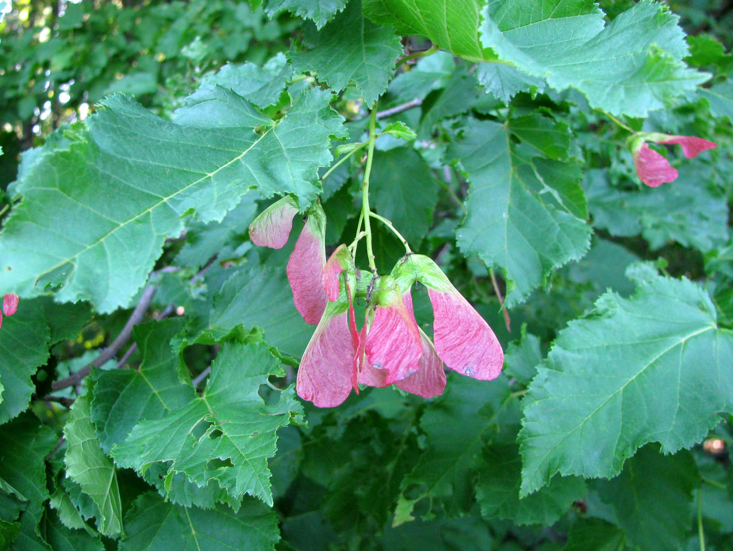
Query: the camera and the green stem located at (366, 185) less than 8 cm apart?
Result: nope
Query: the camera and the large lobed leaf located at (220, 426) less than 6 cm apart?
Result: nope
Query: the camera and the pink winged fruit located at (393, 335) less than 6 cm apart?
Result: nope
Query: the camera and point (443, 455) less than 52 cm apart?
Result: yep
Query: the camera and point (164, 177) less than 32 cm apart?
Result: yep
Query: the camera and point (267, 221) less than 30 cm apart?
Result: yep
